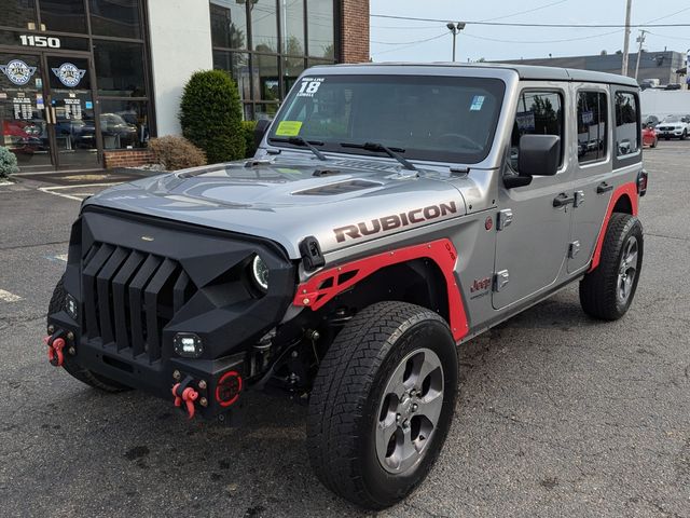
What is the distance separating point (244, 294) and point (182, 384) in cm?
42

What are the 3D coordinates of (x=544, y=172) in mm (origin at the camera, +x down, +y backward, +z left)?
(-444, -3350, -1024)

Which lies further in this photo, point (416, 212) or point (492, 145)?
point (492, 145)

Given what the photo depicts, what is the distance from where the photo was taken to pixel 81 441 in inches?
133

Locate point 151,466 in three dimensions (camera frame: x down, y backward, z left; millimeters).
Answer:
(1001, -3156, 934)

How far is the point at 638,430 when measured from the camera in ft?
11.8

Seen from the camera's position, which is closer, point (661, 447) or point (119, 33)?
point (661, 447)

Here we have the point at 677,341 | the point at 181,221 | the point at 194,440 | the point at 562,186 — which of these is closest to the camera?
the point at 181,221

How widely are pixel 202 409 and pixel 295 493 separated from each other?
702 millimetres

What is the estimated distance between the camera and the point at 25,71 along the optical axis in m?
13.5

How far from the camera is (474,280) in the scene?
3428mm

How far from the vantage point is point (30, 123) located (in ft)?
45.0

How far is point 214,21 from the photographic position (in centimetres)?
1622

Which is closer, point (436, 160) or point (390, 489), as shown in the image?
point (390, 489)

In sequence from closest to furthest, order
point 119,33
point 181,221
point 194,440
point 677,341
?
1. point 181,221
2. point 194,440
3. point 677,341
4. point 119,33

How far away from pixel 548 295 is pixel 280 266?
2484mm

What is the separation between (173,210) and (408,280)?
3.84 ft

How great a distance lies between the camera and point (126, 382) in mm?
2818

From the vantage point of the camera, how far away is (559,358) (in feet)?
15.0

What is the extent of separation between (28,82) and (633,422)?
13.6m

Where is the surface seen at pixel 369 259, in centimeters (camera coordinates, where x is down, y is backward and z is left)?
(0, -274, -10)

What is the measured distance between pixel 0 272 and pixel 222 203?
15.5ft

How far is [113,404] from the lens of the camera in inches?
149
